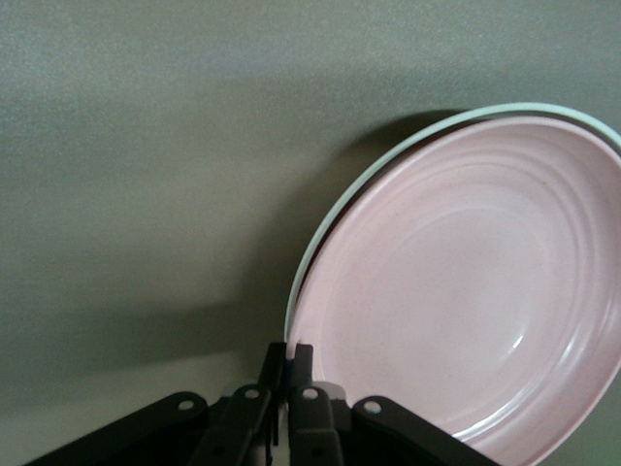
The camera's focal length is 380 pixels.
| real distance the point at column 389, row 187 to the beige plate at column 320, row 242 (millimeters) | 35 |
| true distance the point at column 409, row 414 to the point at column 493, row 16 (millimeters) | 157 |
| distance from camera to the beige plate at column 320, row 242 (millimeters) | 152 |
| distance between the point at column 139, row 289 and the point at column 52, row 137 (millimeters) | 69 |
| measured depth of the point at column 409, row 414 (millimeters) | 110 |
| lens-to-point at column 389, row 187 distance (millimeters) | 150 |
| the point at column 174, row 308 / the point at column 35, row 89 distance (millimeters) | 100 |
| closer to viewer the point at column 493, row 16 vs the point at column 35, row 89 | point at column 35, row 89 |
